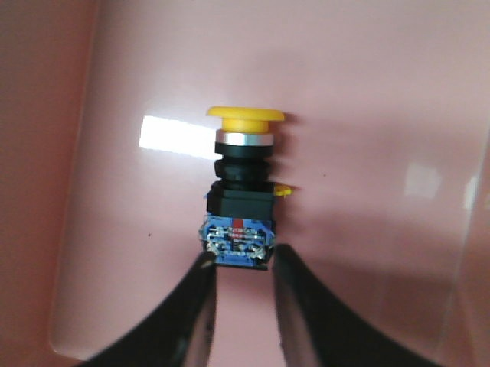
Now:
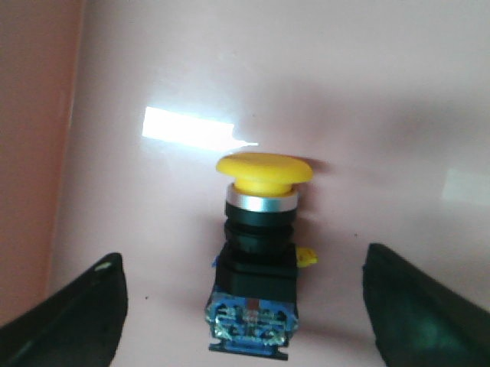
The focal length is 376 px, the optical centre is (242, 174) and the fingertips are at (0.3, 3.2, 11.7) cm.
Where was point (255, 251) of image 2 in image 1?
[238, 179]
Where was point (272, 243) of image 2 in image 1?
[252, 172]
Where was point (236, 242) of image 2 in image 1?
[223, 173]
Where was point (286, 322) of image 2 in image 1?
[265, 238]
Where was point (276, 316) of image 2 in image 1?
[256, 233]
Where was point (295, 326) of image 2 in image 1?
[273, 240]
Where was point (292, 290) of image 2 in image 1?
[270, 211]
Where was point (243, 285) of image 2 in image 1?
[229, 208]
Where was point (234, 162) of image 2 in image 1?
[220, 107]
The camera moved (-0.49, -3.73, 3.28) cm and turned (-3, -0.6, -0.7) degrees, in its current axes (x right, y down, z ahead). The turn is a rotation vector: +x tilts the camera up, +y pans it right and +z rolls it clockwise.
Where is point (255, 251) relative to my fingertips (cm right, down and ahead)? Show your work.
In image 1: (238, 179)
Lens distortion: small
With the camera's turn undone = (238, 179) rotated by (3, 0.6, 0.7) degrees = (242, 159)
Disparity in y = 159 - 251 = -92 px
Pixels from centre = 159 - 174 = -15 px
Depth = (focal length · move down - pixels from centre · move ahead) / disparity = (376 · (-3.73) - (-15) · 3.28) / (-92) = (-1402.48 - (-49.2)) / (-92) = -1353.28 / (-92) = 14.7 cm
Right of the camera = (x - centre x) · depth / focal length = (255 - 242) · 14.7 / 376 = 0.5 cm
Down from the camera = (y - centre y) · depth / focal length = (251 - 174) · 14.7 / 376 = 3.0 cm
Offset = (right, down, depth) - fingertips = (0.5, 3.0, 14.7) - (0.3, 3.2, 11.7) = (0.2, -0.2, 3.0) cm
Between the fingers? no
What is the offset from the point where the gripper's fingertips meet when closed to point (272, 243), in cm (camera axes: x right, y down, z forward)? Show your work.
In image 1: (252, 172)
Lens distortion: small
With the camera's turn undone = (252, 172) rotated by (3, 0.6, 0.7) degrees = (256, 152)
Disparity in y = 152 - 243 = -91 px
Pixels from centre = 152 - 174 = -22 px
Depth = (focal length · move down - pixels from centre · move ahead) / disparity = (376 · (-3.73) - (-22) · 3.28) / (-91) = (-1402.48 - (-72.16)) / (-91) = -1330.32 / (-91) = 14.6 cm
Right of the camera = (x - centre x) · depth / focal length = (272 - 242) · 14.6 / 376 = 1.2 cm
Down from the camera = (y - centre y) · depth / focal length = (243 - 174) · 14.6 / 376 = 2.7 cm
Offset = (right, down, depth) - fingertips = (1.2, 2.7, 14.6) - (0.3, 3.2, 11.7) = (0.9, -0.5, 2.9) cm
Between the fingers? no
